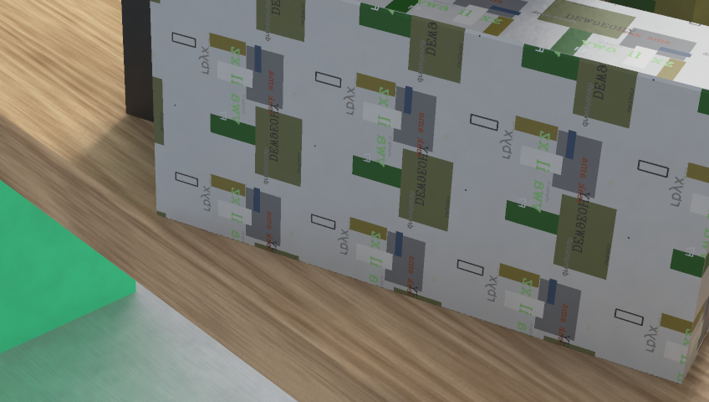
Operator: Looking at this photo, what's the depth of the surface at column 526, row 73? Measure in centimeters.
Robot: About 44 cm.
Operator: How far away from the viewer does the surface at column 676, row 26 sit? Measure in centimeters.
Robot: About 45 cm.
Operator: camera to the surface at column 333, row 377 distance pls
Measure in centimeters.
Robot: About 48 cm.
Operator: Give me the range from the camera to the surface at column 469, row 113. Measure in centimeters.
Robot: About 46 cm.
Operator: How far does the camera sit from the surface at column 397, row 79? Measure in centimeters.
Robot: About 46 cm.
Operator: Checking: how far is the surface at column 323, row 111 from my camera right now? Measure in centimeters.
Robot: About 48 cm.
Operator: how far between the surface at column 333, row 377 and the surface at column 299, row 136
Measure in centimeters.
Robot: About 7 cm.
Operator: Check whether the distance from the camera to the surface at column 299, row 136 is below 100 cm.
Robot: Yes.
